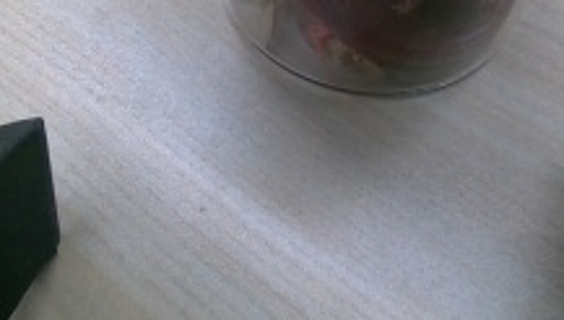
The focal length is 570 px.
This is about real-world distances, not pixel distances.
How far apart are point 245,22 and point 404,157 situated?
40 mm

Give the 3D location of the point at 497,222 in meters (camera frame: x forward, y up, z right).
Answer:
(0.100, -0.011, 0.038)

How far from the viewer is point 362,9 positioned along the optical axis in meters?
0.088

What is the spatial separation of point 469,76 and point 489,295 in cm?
4.1

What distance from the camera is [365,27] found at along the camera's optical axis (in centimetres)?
9.1

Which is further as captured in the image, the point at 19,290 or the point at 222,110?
the point at 222,110

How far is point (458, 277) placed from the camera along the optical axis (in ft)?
0.318

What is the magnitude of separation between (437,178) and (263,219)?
0.106 ft

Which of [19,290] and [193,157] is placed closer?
[19,290]

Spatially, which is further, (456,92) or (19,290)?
(456,92)

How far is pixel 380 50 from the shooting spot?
96 millimetres

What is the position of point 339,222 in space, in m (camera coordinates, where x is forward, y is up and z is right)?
(0.100, -0.011, 0.010)

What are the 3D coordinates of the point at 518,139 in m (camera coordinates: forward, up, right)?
(0.106, 0.004, 0.044)

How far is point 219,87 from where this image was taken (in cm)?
11.0

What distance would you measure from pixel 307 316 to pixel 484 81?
0.184 feet

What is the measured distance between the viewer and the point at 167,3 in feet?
0.383

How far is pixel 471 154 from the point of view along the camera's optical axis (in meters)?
0.105

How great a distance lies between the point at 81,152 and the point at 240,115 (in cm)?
3.0

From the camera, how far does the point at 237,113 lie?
0.108 meters

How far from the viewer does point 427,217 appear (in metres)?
0.101

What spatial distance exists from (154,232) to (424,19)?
5.8 cm
